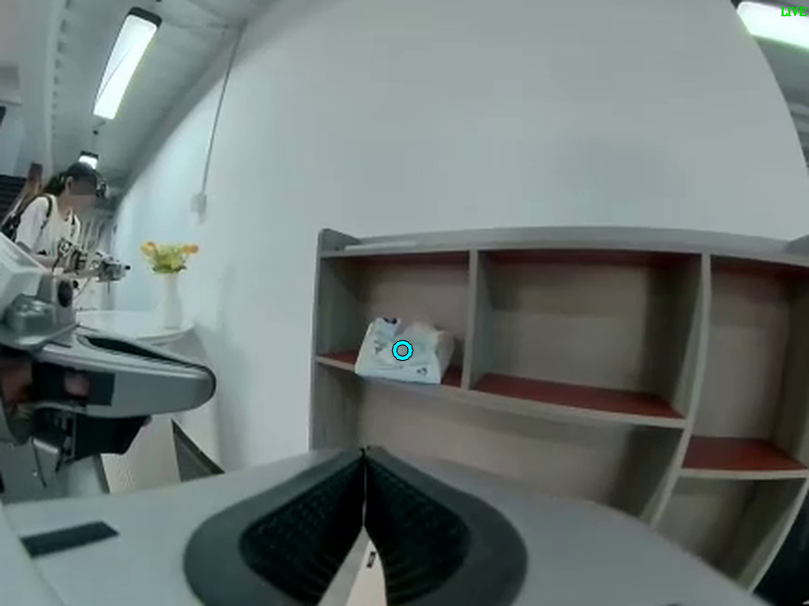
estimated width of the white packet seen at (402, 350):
0.143 metres.
